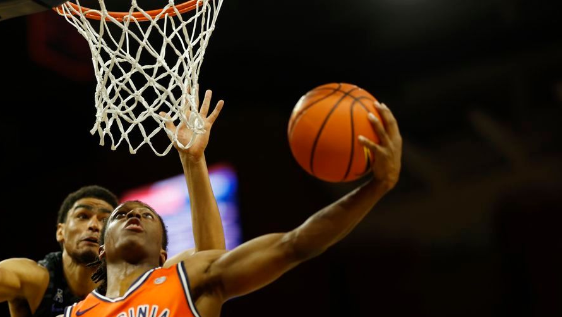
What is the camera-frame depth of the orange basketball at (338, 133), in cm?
624.6
